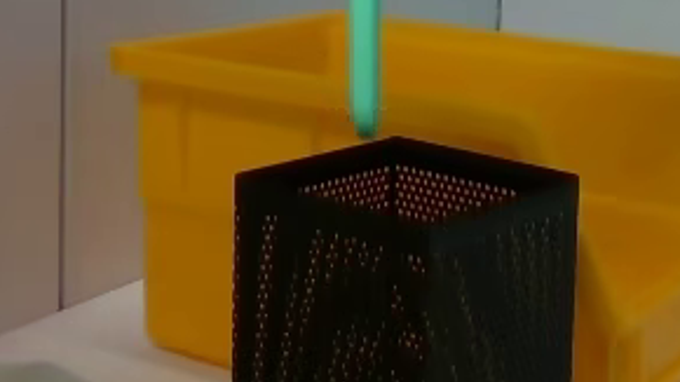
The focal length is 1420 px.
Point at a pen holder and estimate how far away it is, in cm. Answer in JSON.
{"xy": [406, 268], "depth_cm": 36.2}
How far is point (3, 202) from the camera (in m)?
0.558
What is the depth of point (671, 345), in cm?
47.2
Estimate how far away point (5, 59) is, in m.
0.552
